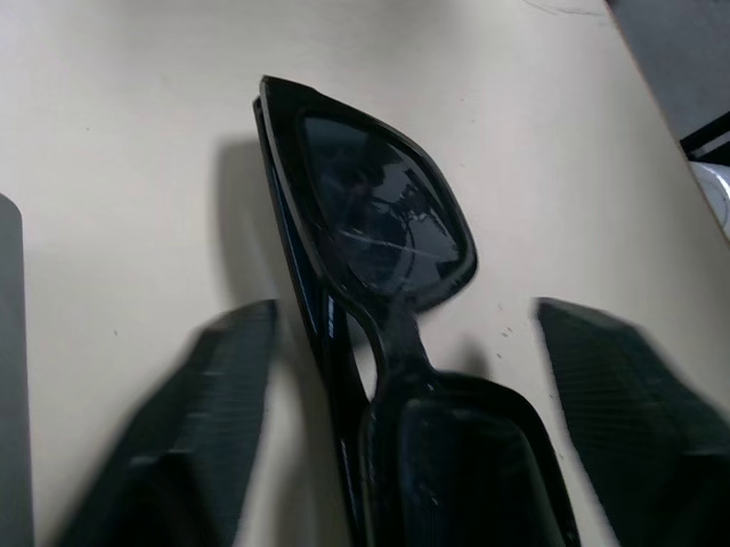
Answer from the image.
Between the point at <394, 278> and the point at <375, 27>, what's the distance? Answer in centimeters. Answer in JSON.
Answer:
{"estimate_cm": 9.7}
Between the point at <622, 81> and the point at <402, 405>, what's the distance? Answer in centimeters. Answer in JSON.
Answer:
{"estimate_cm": 15.2}
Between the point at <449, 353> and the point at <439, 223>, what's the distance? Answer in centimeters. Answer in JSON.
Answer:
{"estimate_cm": 3.2}
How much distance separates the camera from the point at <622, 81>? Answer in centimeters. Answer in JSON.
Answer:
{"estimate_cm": 15.9}
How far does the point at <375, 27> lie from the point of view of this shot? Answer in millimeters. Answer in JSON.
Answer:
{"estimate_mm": 146}
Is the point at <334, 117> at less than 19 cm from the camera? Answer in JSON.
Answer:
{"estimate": true}
